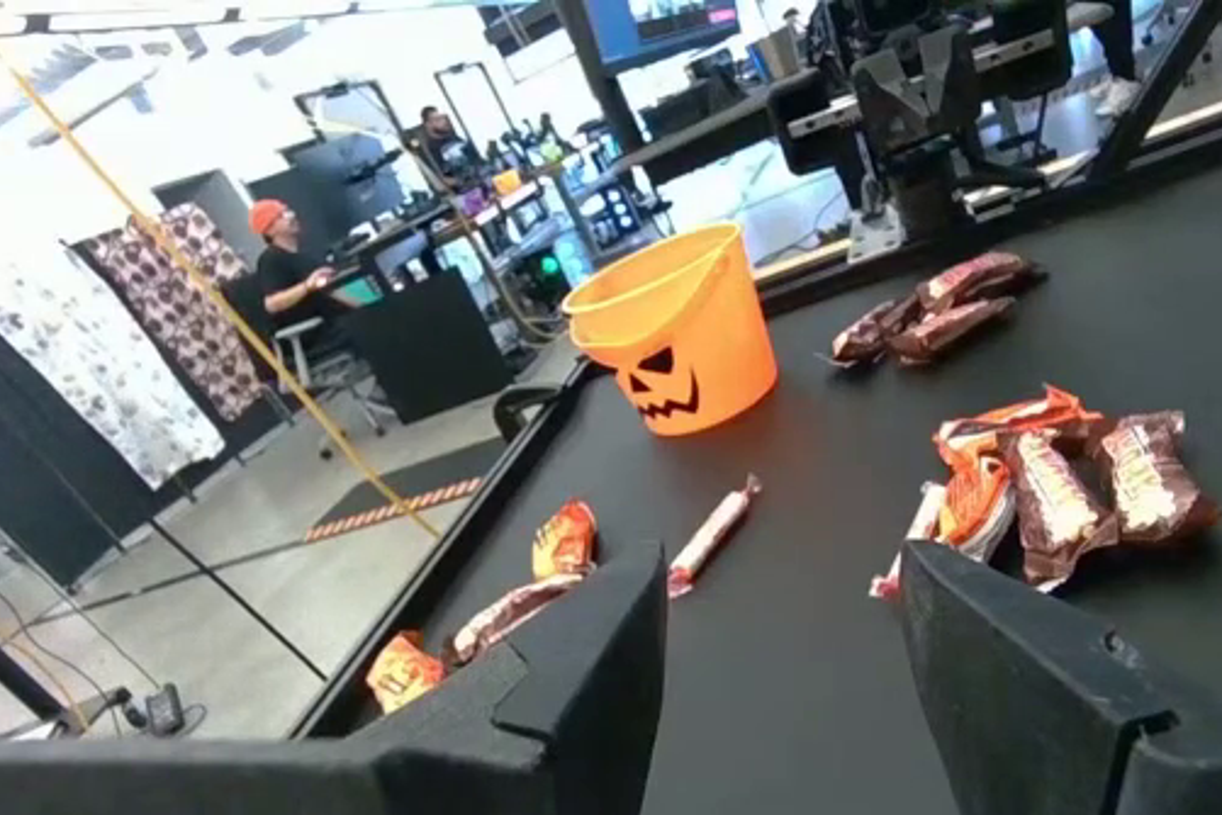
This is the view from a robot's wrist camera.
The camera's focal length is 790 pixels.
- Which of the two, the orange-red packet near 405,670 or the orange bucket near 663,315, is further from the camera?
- The orange bucket
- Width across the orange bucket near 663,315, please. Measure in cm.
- Approx. 12.2 cm
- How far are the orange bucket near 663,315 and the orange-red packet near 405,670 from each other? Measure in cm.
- Approx. 27.0 cm
